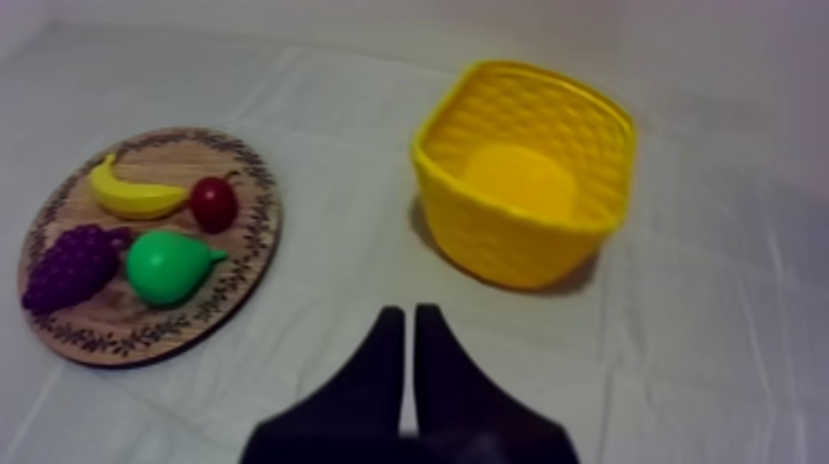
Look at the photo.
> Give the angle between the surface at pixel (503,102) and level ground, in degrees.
86 deg
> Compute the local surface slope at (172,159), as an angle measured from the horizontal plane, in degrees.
10 deg
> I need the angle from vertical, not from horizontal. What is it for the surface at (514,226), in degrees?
5 deg
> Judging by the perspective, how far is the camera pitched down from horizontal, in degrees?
51 deg
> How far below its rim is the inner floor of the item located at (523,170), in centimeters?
10.5 centimeters
